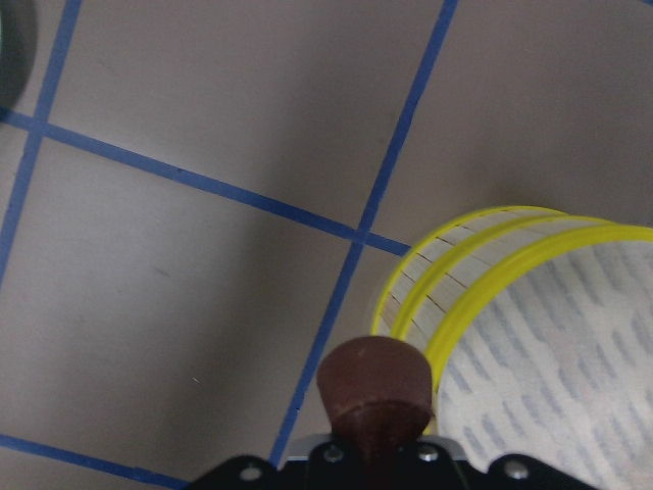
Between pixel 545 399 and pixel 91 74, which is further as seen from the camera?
pixel 91 74

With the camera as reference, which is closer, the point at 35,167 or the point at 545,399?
the point at 545,399

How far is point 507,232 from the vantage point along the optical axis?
28.8cm

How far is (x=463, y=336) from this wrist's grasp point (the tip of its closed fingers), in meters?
0.146

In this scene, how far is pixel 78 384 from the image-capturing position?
361mm

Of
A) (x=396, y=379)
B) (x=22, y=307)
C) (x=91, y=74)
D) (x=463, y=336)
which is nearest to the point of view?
(x=396, y=379)

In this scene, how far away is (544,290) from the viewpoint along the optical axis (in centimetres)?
29.0

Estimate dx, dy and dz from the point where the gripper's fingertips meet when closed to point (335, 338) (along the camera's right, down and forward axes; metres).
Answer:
(-0.009, 0.016, 0.212)

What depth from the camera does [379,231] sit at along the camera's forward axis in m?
0.362

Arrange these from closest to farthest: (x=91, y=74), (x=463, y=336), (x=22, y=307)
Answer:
(x=463, y=336) < (x=91, y=74) < (x=22, y=307)

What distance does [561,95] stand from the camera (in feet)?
1.170

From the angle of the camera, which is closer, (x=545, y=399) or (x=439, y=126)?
(x=545, y=399)

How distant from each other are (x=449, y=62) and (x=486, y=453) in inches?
10.71

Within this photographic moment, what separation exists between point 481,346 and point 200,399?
219 mm

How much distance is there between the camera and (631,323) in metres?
0.298

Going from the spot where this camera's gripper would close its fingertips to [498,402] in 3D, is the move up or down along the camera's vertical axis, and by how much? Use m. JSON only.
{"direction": "down", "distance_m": 0.042}

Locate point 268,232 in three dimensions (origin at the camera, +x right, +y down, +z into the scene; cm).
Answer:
(-4.7, -0.9, 35.4)

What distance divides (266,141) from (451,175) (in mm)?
141

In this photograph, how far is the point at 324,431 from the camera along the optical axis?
0.385 meters

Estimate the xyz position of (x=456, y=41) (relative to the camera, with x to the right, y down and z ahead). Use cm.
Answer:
(9.1, -14.8, 34.3)

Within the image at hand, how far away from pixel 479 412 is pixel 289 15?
0.970ft

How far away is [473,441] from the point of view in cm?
30.3

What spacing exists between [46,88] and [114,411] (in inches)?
9.59

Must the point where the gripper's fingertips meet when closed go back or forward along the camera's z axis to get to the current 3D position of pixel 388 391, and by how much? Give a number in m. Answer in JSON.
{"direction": "back", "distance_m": 0.022}

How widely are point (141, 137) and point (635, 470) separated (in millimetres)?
413

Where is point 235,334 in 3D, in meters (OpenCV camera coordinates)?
(-0.074, 0.070, 0.365)

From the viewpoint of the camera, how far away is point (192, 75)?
33.1cm
